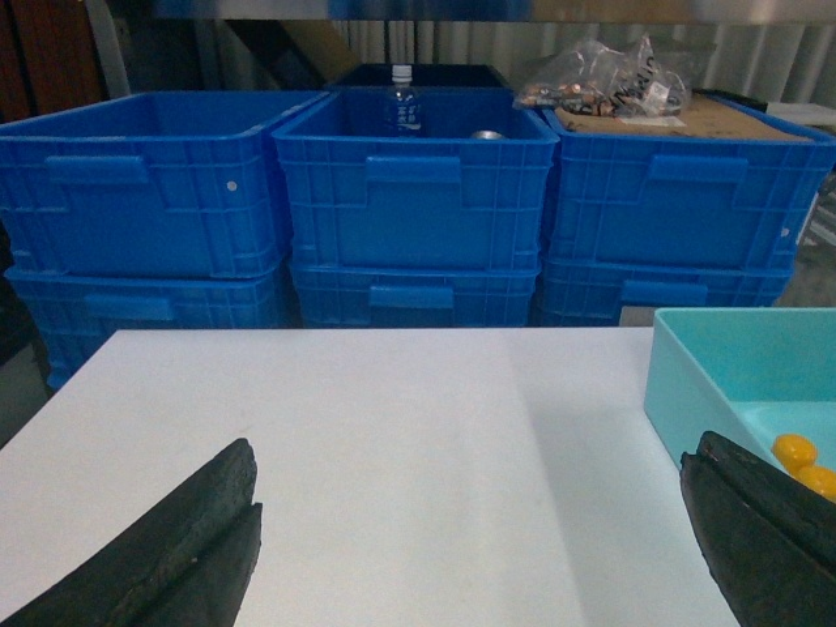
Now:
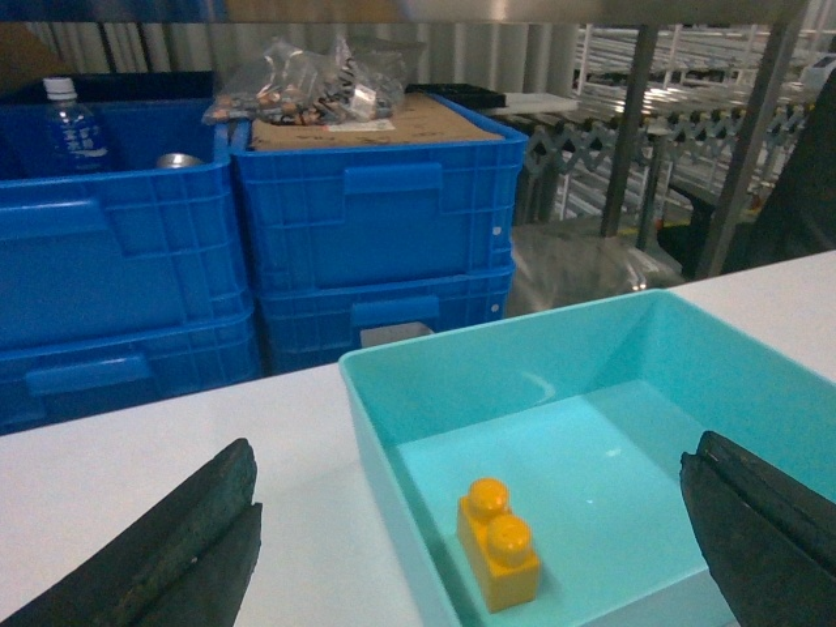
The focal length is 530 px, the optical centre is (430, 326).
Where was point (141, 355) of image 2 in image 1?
[450, 289]
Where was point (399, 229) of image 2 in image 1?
[686, 217]
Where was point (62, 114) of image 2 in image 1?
[397, 93]
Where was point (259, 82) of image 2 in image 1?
[568, 75]
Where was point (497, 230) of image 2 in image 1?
[785, 232]
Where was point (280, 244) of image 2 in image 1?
[575, 216]
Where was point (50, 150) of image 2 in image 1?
[382, 122]
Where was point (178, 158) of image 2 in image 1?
[487, 135]
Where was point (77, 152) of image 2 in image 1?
[402, 124]
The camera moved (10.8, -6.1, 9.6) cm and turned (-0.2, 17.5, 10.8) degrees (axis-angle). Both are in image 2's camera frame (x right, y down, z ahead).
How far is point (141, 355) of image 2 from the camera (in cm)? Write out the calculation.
Match in image 1: (450, 289)
Lens distortion: small
With the camera's turn undone = (450, 289) rotated by (0.2, -17.5, -10.8) degrees = (278, 298)
Shift in x = 278 - 141 = 137 px
Pixels from centre = 278 - 430 = -152 px
Depth = (focal length * move right - pixels from centre * move ahead) / shift = (530 * 10.8 - (-152) * 9.6) / 137 = (5724 - (-1459.2)) / 137 = 7183.2 / 137 = 52.4 cm
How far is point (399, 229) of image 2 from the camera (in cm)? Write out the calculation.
Match in image 1: (686, 217)
Lens distortion: small
With the camera's turn undone = (686, 217) rotated by (0.2, -17.5, -10.8) degrees = (486, 197)
Shift in x = 486 - 399 = 87 px
Pixels from centre = 486 - 430 = 56 px
Depth = (focal length * move right - pixels from centre * move ahead) / shift = (530 * 10.8 - 56 * 9.6) / 87 = (5724 - 537.6) / 87 = 5186.4 / 87 = 59.6 cm
